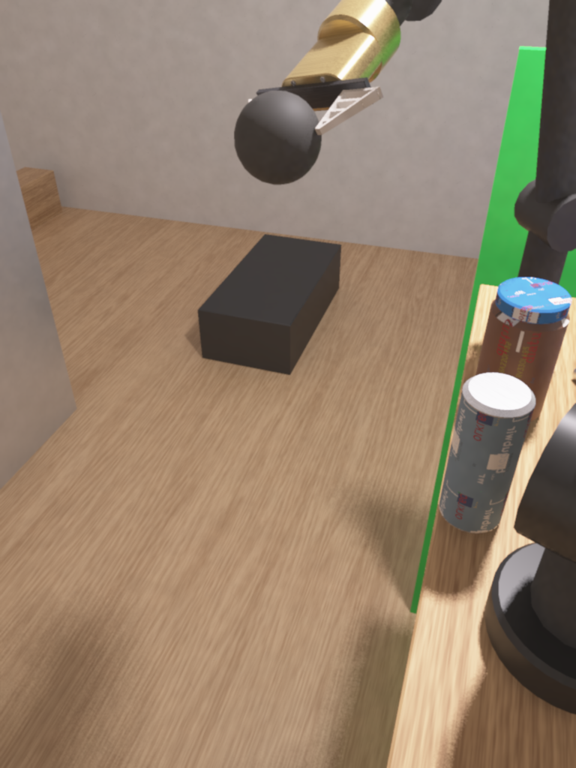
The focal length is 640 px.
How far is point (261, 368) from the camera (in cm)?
231.1
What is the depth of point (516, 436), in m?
0.47
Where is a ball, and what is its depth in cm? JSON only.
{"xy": [277, 137], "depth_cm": 50.3}
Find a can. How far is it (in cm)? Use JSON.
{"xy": [485, 451], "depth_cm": 47.8}
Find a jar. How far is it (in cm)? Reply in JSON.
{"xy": [526, 334], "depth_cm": 58.0}
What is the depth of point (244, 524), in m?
1.74
